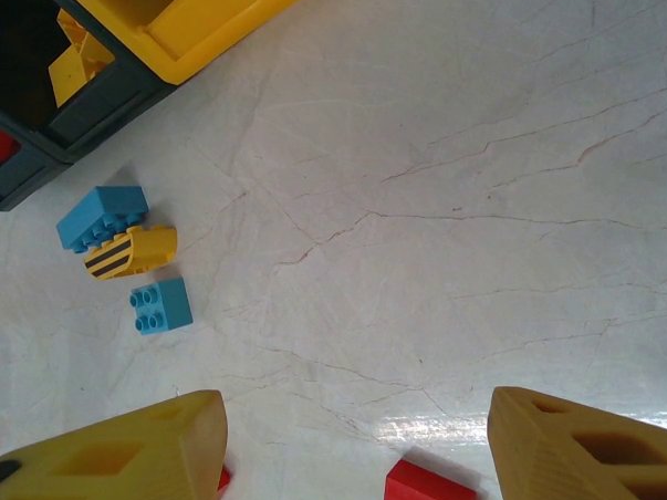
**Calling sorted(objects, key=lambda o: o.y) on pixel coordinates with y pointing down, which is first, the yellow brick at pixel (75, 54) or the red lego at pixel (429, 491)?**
the yellow brick

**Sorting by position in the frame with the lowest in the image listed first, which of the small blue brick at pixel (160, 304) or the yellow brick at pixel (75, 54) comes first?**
the small blue brick

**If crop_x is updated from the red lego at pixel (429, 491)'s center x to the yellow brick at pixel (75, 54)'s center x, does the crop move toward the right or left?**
left

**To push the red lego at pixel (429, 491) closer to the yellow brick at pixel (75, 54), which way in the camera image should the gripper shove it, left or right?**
left

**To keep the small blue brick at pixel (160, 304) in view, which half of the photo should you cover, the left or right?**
right

